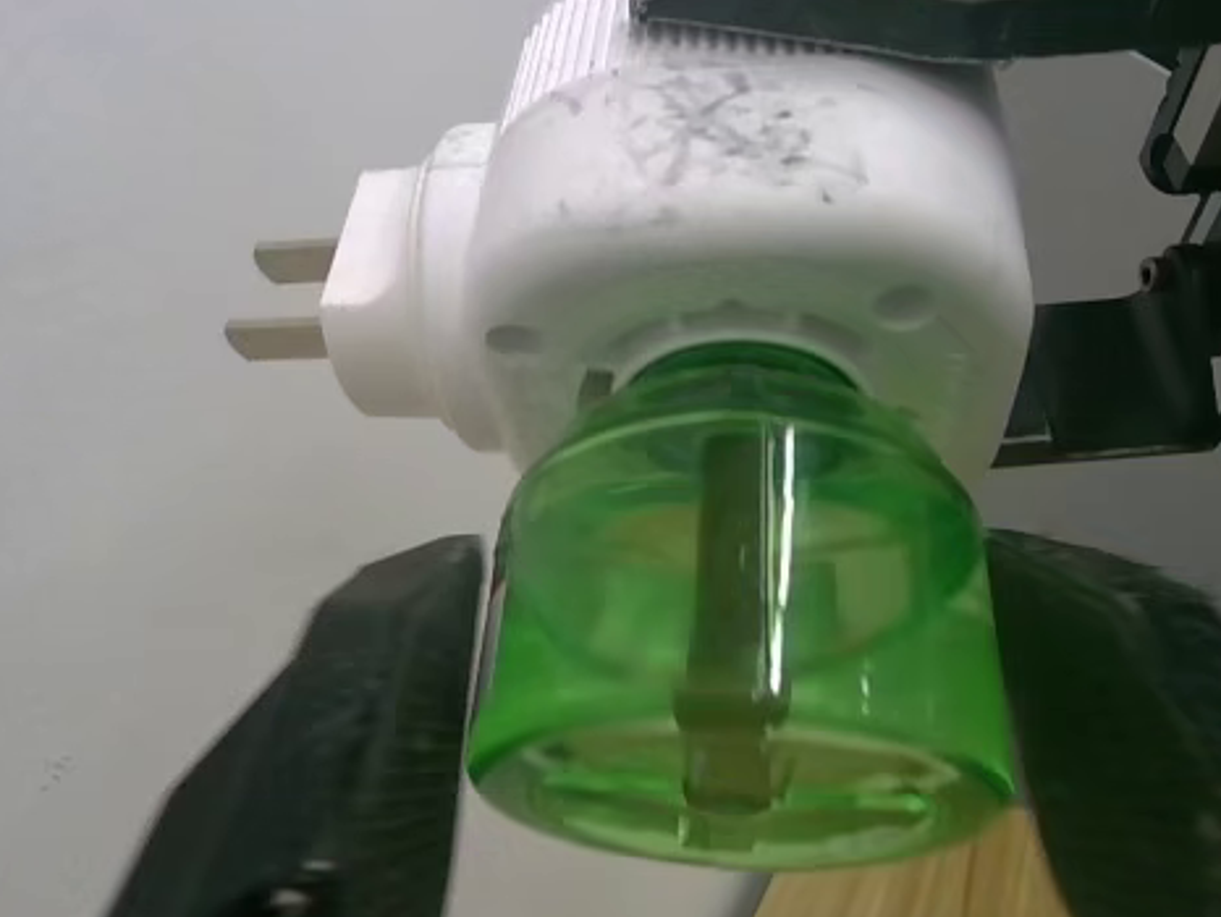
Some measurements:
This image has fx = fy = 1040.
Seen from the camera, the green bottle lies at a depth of 7.3 centimeters.
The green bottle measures 4.0 centimeters across.
